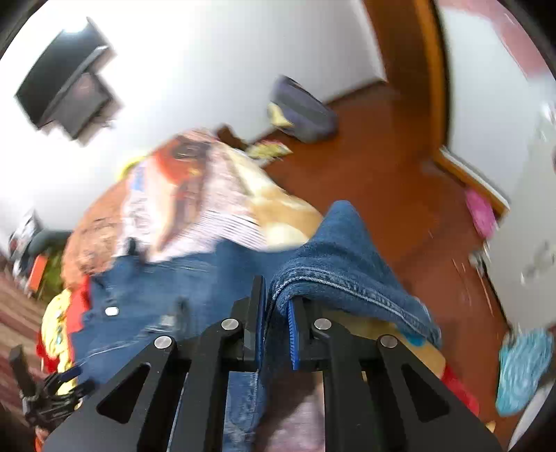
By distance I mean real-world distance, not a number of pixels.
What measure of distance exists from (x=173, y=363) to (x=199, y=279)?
211 millimetres

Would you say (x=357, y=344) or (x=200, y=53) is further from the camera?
(x=200, y=53)

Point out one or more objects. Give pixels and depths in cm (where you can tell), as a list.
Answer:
- grey bag (306,111): 116.4 cm
- wall TV (66,80)

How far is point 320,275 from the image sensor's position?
3.80 inches

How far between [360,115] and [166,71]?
130.3 centimetres

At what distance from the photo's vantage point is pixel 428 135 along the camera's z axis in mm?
907

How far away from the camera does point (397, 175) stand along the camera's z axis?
86.6 centimetres

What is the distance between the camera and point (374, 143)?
1.047 metres

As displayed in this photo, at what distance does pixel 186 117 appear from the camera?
1.164 metres

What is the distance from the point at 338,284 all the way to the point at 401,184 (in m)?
0.953

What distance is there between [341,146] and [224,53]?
0.933 meters

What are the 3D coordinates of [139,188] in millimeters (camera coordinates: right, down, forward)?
(-391, -121, 541)

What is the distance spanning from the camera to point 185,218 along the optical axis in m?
0.447

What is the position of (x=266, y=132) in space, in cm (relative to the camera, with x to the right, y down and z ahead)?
(-3.2, -71.3, 145.6)

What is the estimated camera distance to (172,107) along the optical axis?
3.555ft

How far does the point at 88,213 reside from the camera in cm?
62.5

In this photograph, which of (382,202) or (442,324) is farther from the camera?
(382,202)

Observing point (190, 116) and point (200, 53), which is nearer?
point (200, 53)
